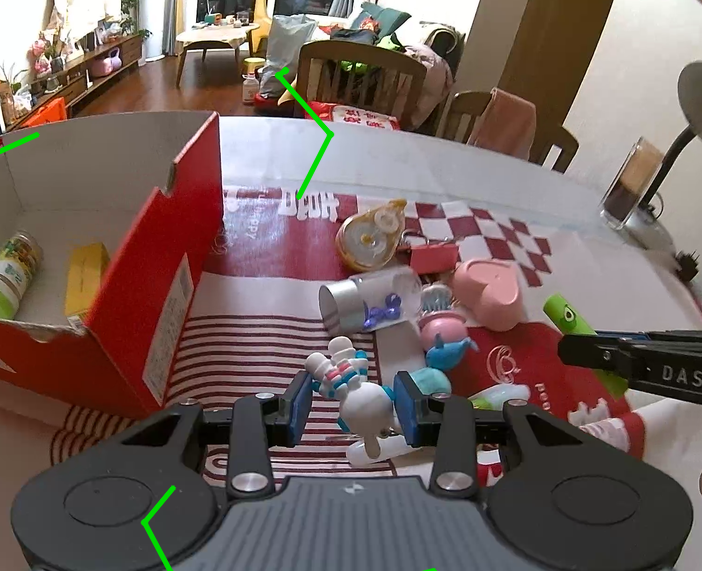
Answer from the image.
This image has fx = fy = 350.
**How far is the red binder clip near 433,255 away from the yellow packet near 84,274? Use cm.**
28.1

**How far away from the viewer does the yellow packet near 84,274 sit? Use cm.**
19.8

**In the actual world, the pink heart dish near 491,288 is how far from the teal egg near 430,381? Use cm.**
10.7

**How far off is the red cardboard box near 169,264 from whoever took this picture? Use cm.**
18.7

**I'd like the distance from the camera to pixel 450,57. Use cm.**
160.3

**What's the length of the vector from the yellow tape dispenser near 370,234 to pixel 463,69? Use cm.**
191.4

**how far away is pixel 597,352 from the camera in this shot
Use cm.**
13.0

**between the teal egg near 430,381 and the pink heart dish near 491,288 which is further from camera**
pink heart dish

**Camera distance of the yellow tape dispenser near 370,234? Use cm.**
29.3

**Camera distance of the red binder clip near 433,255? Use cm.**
29.5

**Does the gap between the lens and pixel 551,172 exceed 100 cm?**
no

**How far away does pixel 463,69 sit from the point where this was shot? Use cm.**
165.0

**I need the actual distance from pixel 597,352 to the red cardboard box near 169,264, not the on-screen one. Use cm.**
23.2

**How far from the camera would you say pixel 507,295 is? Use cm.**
26.6

